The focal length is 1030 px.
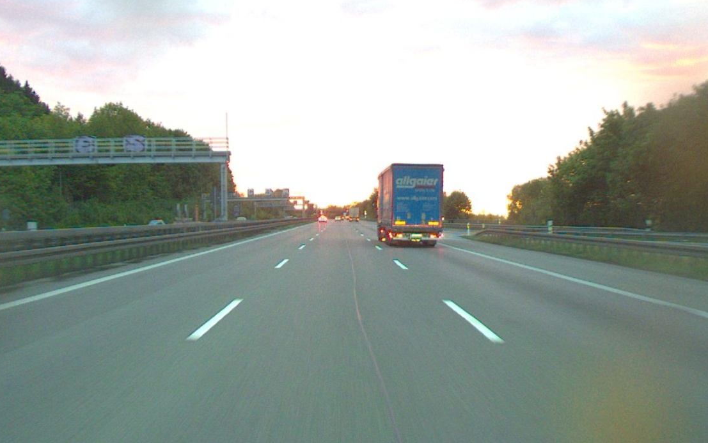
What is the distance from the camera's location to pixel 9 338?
13.1 meters

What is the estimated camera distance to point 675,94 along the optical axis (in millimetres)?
72384

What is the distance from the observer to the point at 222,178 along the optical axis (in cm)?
7677

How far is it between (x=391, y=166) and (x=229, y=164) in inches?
1115

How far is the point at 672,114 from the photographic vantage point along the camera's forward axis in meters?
71.8

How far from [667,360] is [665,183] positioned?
2563 inches

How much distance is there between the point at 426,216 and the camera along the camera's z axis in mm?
50788

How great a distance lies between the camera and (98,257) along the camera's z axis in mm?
31367

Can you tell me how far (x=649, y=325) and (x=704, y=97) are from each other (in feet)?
211

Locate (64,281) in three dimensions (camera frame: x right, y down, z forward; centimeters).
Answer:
(-687, 136, 2452)

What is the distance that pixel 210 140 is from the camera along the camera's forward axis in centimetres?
7742

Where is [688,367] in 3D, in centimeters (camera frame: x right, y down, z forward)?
(343, 142, 1057)

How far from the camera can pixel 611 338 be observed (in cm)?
1335

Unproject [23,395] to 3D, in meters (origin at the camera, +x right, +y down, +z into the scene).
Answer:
(-2.82, 1.41, 8.84)

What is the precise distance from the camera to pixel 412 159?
50.8 metres

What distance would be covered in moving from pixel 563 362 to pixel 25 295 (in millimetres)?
12376

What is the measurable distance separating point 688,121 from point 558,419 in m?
64.4

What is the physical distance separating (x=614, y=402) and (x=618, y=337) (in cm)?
493
